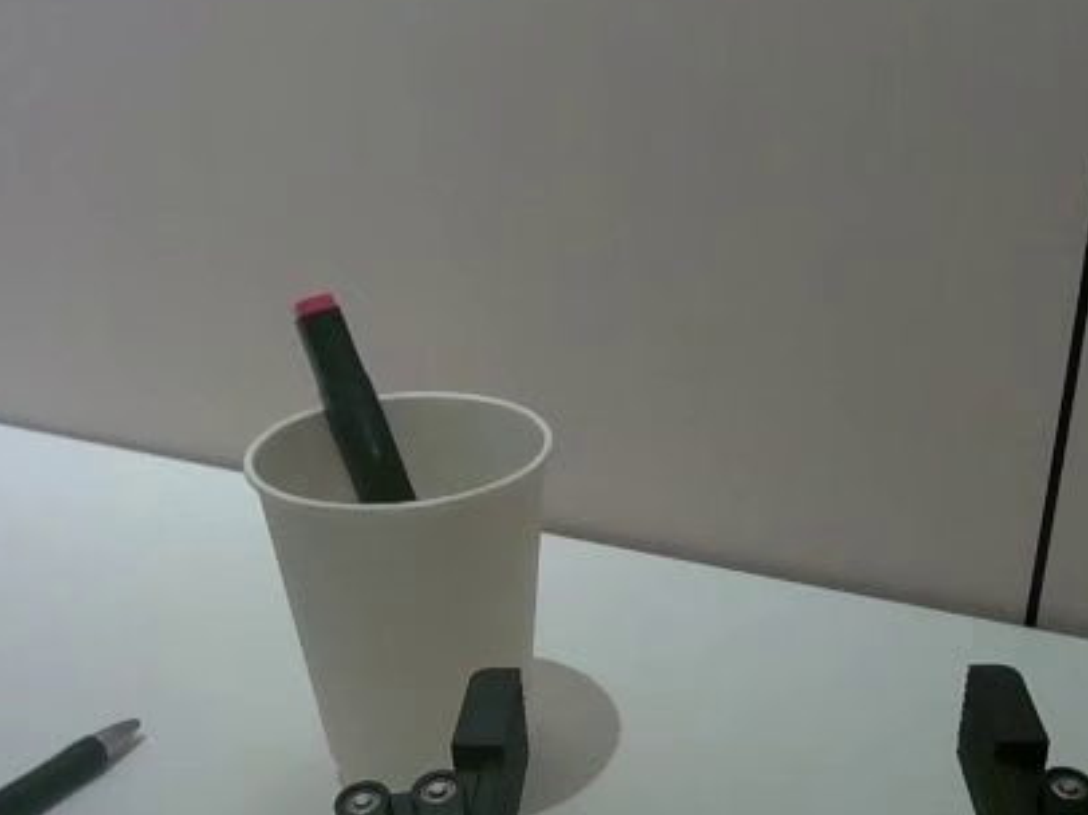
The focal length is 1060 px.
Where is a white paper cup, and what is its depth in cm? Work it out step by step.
Position in the image: (414, 596)
Edges: (295, 617), (538, 543)
Size in the image = sqrt((538 - 295)^2 + (617 - 543)^2) = 254 px
True size: about 7.1 cm
Distance = focal length * true size / size in the image = 1060 * 7.1 / 254 = 29.6 cm
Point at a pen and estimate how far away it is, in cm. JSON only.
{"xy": [25, 797], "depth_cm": 32.0}
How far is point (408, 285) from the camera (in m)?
0.494
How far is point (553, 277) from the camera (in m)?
0.465
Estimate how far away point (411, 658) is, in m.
0.296
